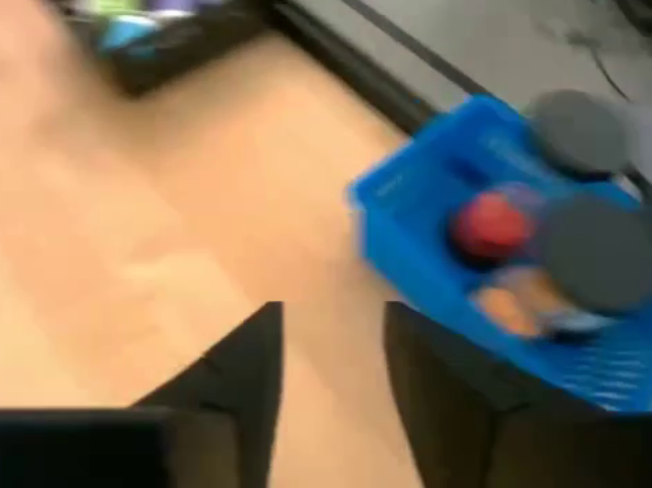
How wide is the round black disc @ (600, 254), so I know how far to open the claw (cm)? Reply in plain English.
4.3 centimetres

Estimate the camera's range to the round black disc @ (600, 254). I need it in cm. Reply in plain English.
That's 18.0 centimetres.

